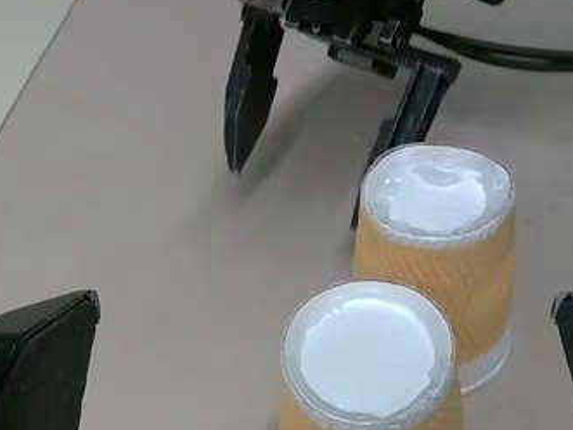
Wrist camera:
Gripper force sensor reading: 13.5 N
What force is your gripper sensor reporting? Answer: My gripper force sensor reads 13.5 N.
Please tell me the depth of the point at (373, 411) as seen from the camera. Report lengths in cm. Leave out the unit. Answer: 18.5
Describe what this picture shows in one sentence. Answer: Two tan-orange, cup-shaped objects with white round ends stand close together on a plain greyish surface, with a black robotic gripper behind them and dark gripper fingers at the left and right edges.
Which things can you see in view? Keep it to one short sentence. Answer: I can see two tan-orange cup-like objects with white ends, another black gripper with a cable, and parts of my own dark gripper on a greyish surface.
